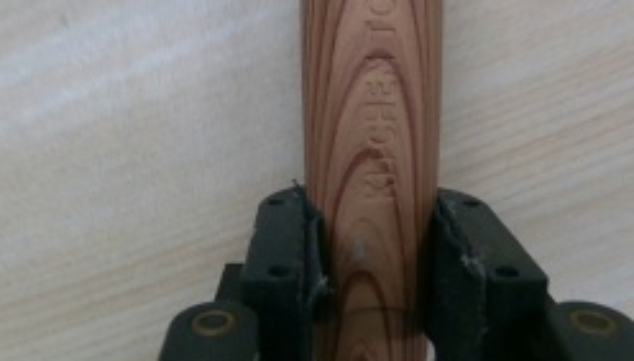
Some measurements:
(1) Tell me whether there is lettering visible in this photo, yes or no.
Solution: Yes, there is lettering pressed into the brown handle.
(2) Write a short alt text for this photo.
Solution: A black gripper with a wood-grain handle between its jaws, above a pale wood-patterned surface.
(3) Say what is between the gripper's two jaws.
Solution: A brown handle with a wood-grain pattern is between the two black jaws.
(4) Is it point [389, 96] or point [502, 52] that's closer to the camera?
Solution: Point [389, 96] and point [502, 52] differ in depth, and the closer of them is point [389, 96].
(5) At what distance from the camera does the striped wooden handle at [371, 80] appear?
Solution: The distance between the lens and the striped wooden handle at [371, 80] is 92 millimeters.
